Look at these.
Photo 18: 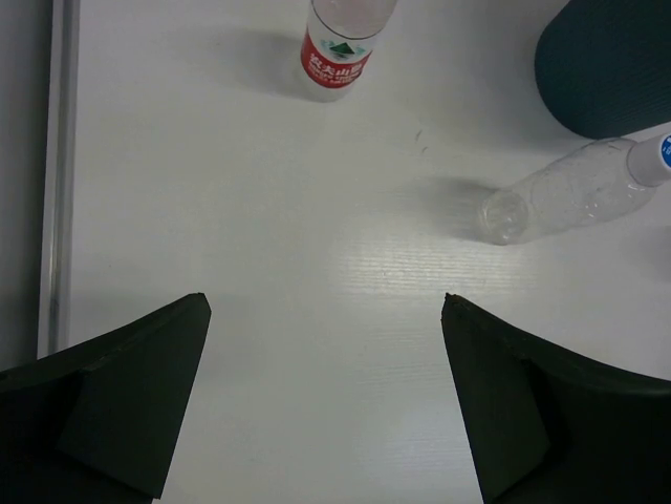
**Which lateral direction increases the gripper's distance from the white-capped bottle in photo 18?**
left

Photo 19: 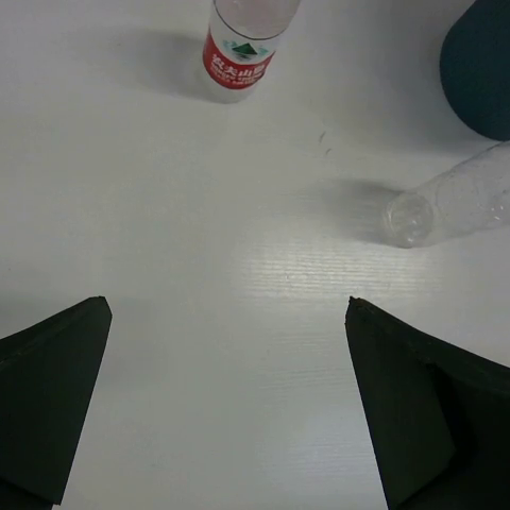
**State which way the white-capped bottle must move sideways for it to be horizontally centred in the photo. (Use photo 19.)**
left

